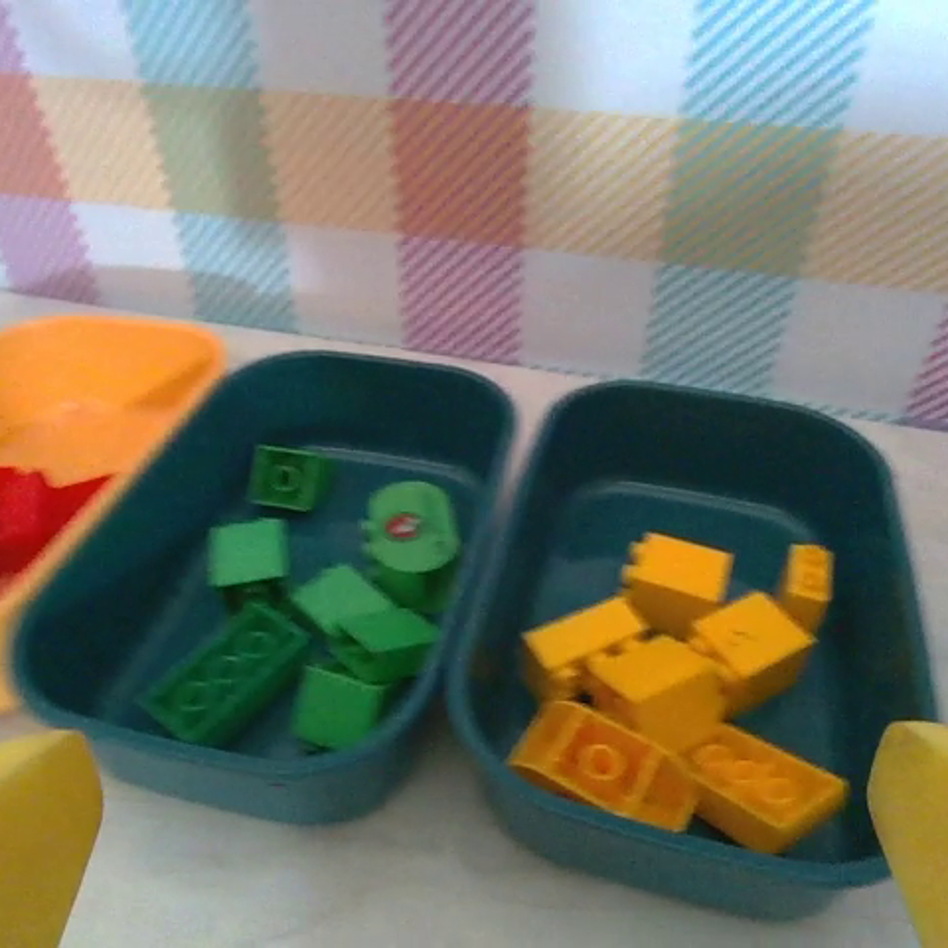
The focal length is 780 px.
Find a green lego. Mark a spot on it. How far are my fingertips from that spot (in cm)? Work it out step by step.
Where the fingertips would meet: pixel (483, 769), depth ~ 9.3 cm
Green lego: pixel (232, 676), depth ~ 32.7 cm
Ahead = object depth - fingertip depth = 32.7 - 9.3 = 23.4 cm
Right of the fingertips ~ -10.2 cm
Down from the fingertips ~ 4.9 cm
Total distance = sqrt(ahead**2 + right**2 + down**2) = sqrt(23.4**2 + (-10.2)**2 + 4.9**2) = 26.0 cm
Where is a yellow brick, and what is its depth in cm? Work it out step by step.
Location: (763, 794)
Edge pixels: (687, 760), (817, 824)
Size in the image = sqrt((817 - 687)**2 + (824 - 760)**2) = 145 px
Real size ~ 5.1 cm
Depth = focal length * real size / size in the image = 780 * 5.1 / 145 = 27.4 cm
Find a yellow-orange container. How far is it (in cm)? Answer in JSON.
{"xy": [66, 395], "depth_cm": 48.5}
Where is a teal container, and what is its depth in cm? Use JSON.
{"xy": [741, 474], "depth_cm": 41.7}
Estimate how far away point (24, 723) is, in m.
0.330
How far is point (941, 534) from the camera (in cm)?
41.6
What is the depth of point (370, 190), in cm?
51.5
